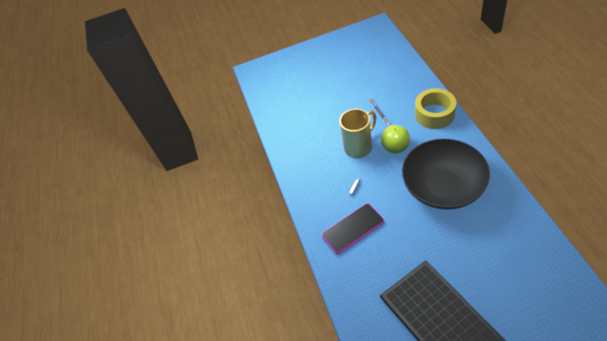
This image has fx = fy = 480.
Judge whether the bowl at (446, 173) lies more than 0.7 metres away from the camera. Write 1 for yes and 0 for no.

1

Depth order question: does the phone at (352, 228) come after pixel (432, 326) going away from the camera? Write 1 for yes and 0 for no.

1

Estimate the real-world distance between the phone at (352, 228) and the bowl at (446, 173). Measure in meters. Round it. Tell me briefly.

0.3 metres or so.

